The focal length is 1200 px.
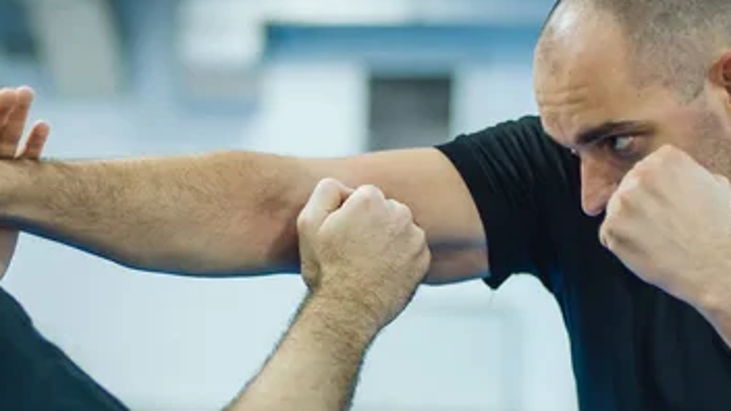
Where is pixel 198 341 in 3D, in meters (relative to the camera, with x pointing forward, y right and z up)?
(7.03, -0.99, -0.81)

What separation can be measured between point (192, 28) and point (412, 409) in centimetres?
237

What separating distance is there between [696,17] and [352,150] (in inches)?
210

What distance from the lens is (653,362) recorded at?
1521mm

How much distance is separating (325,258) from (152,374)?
5.84 metres

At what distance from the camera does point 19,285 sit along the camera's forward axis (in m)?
7.21

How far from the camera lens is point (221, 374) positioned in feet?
23.0

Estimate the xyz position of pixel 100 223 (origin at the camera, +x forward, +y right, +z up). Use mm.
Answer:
(1484, -331, -22)

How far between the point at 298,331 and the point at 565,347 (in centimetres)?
560

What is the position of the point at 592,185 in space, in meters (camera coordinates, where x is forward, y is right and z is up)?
(1.49, 0.28, 0.02)

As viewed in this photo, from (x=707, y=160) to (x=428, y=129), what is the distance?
5.36 meters

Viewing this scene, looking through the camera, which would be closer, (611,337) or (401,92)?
(611,337)

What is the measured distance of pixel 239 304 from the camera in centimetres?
701

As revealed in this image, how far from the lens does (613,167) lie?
149 centimetres

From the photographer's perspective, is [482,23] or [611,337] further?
[482,23]

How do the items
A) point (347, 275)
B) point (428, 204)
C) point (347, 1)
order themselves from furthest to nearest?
1. point (347, 1)
2. point (428, 204)
3. point (347, 275)

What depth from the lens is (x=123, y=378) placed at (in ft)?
23.1

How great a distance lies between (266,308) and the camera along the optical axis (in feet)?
22.9

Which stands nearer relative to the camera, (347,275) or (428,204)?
(347,275)

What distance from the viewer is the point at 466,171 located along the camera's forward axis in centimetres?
163

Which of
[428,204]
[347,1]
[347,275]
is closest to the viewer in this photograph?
[347,275]

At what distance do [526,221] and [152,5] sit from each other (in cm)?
567

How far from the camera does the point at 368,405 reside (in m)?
6.46
